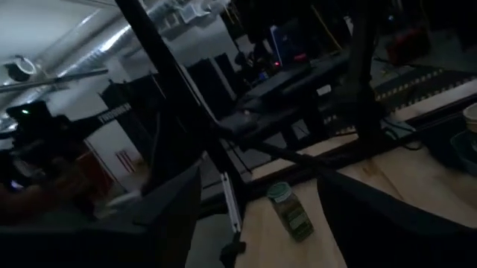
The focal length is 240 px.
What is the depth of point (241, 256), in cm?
49.3
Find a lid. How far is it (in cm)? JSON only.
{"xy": [279, 192], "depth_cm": 43.2}
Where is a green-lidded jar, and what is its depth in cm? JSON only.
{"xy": [287, 205], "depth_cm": 42.9}
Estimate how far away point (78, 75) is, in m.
3.998
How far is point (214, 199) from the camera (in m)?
0.746
